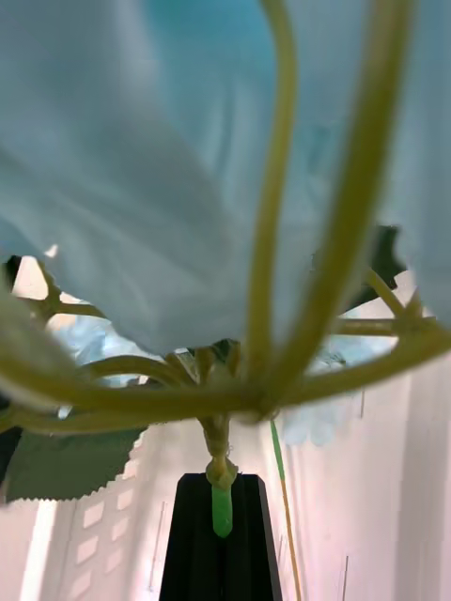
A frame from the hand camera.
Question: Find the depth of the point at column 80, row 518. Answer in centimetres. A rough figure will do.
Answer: Estimated at 28 cm.

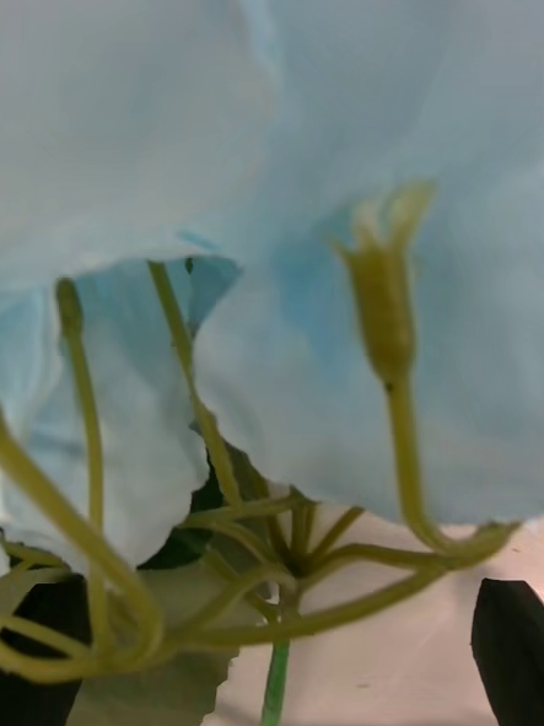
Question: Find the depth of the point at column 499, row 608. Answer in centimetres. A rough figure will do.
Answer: Estimated at 9 cm.

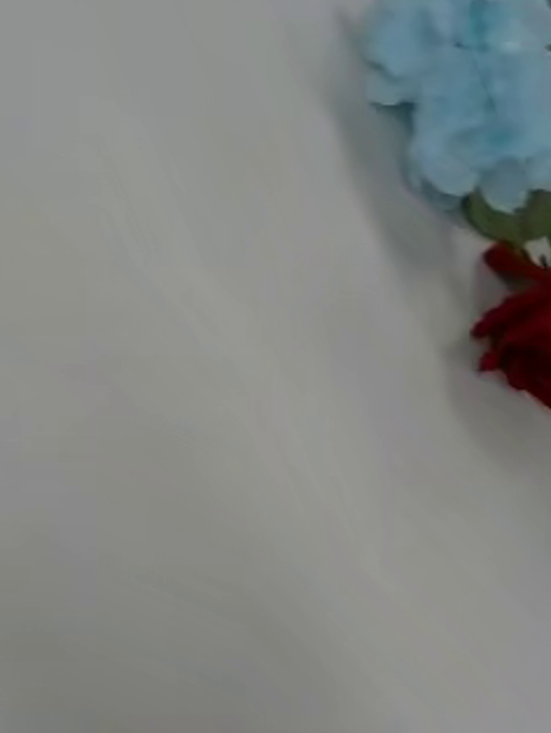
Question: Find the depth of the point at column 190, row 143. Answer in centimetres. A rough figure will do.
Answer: Estimated at 42 cm.

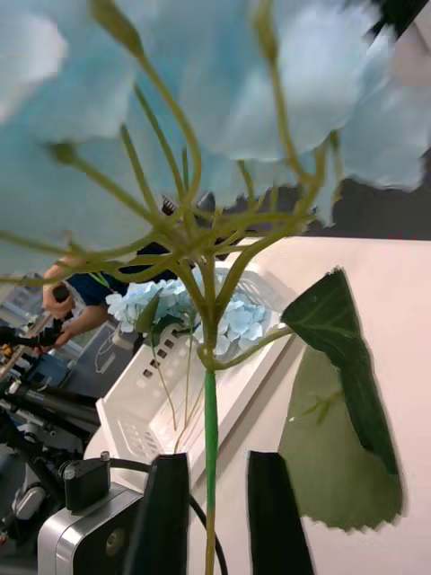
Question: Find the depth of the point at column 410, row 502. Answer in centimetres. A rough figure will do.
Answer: Estimated at 31 cm.

